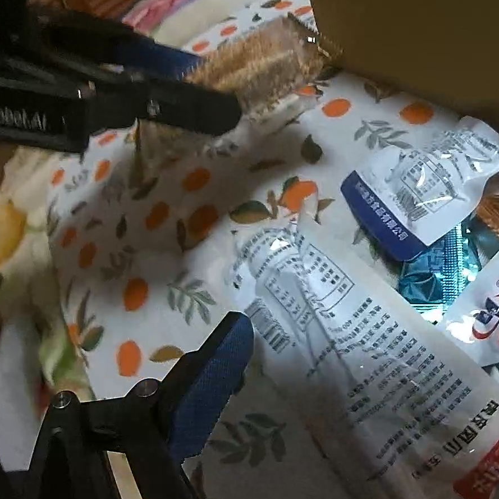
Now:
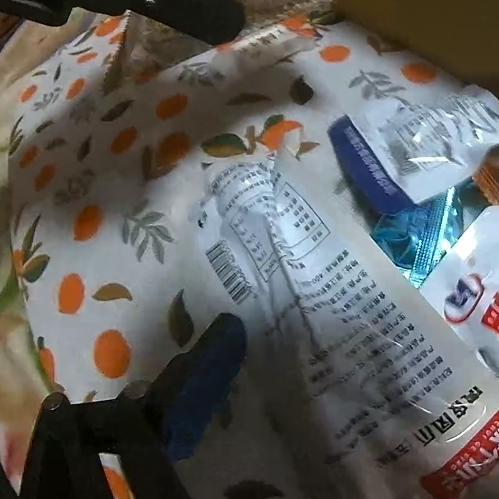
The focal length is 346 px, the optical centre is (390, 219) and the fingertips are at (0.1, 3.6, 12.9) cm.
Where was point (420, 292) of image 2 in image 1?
[437, 324]
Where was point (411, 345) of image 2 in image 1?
[433, 372]
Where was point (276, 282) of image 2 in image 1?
[312, 331]
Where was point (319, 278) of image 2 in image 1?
[349, 324]
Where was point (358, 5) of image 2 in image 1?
[348, 61]
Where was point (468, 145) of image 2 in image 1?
[469, 179]
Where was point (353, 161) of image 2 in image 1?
[367, 213]
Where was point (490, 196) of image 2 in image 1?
[493, 226]
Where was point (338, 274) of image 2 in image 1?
[365, 319]
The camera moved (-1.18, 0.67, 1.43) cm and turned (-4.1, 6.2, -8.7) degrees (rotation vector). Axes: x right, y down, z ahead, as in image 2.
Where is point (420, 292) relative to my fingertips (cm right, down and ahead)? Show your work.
Same point in image 1: (437, 324)
Lens distortion: small
With the camera's turn undone = (437, 324) rotated by (4.1, -6.2, 8.7) degrees = (385, 300)
Disparity in x = 385 - 420 = -35 px
Pixels from centre = 385 - 390 = -5 px
Depth = (focal length * move right - pixels from centre * move ahead) / disparity = (346 * (-1.18) - (-5) * 1.43) / (-35) = (-408.28 - (-7.15)) / (-35) = -401.13 / (-35) = 11.5 cm
Right of the camera = (x - centre x) * depth / focal length = (420 - 390) * 11.5 / 346 = 1.0 cm
Down from the camera = (y - centre y) * depth / focal length = (292 - 219) * 11.5 / 346 = 2.4 cm
From the fingertips = (right, down, depth) - fingertips = (1.0, 2.4, 11.5) - (0.1, 3.6, 12.9) = (0.9, -1.2, -1.4) cm
Would closing now pinch that exact spot? maybe
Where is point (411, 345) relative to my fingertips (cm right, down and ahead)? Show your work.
Same point in image 1: (433, 372)
Lens distortion: noticeable, but triangulation still works here
With the camera's turn undone = (433, 372) rotated by (4.1, -6.2, 8.7) degrees = (374, 345)
Disparity in x = 374 - 411 = -37 px
Pixels from centre = 374 - 390 = -16 px
Depth = (focal length * move right - pixels from centre * move ahead) / disparity = (346 * (-1.18) - (-16) * 1.43) / (-37) = (-408.28 - (-22.88)) / (-37) = -385.4 / (-37) = 10.4 cm
Right of the camera ≈ 0.7 cm
Down from the camera ≈ 4.0 cm
From the fingertips = (right, down, depth) - fingertips = (0.7, 4.0, 10.4) - (0.1, 3.6, 12.9) = (0.6, 0.4, -2.5) cm
Would closing now pinch that exact spot? maybe
